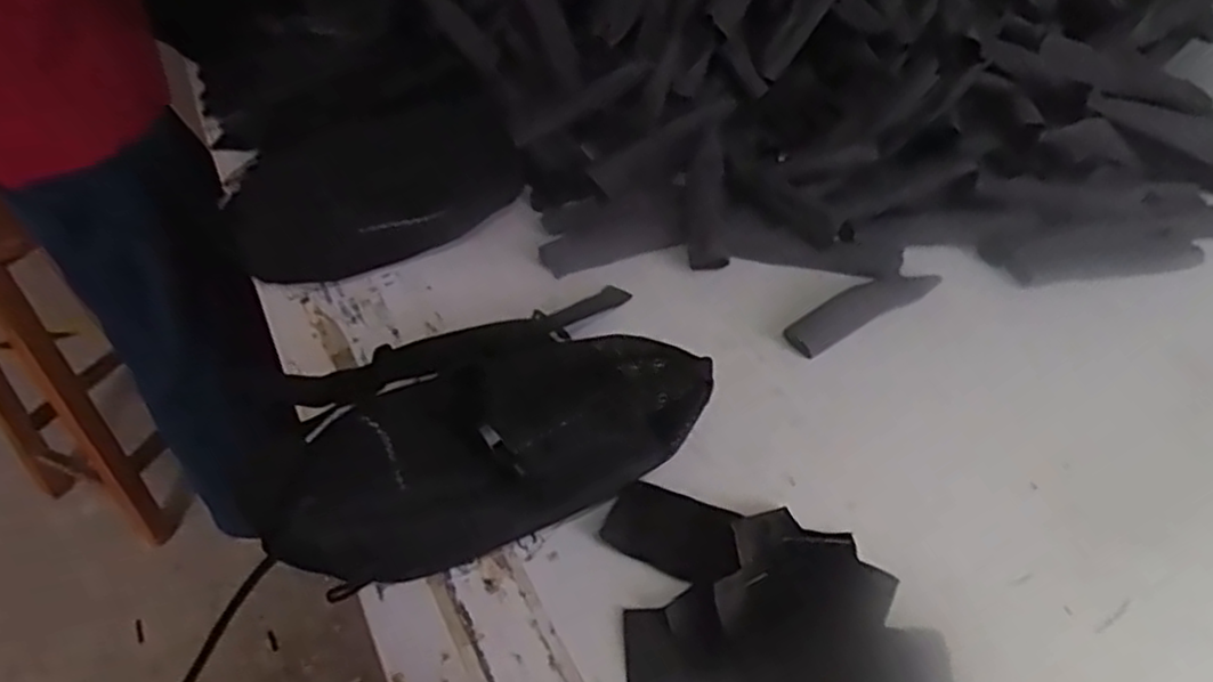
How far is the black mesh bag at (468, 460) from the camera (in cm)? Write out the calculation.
Edge pixels: (273, 545), (714, 378)
Actual size ≈ 29.8 cm
Apparent size = √((714 − 273)² + (545 − 378)²) = 472 px
Focal length ≈ 820 px
Distance = focal length × actual size ÷ apparent size = 820 × 29.8 ÷ 472 = 51.8 cm
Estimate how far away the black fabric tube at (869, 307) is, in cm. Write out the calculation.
Edge pixels: (796, 350), (933, 274)
Actual size ≈ 12.5 cm
Apparent size = √((933 − 796)² + (350 − 274)²) = 157 px
Distance = focal length × actual size ÷ apparent size = 820 × 12.5 ÷ 157 = 65.3 cm
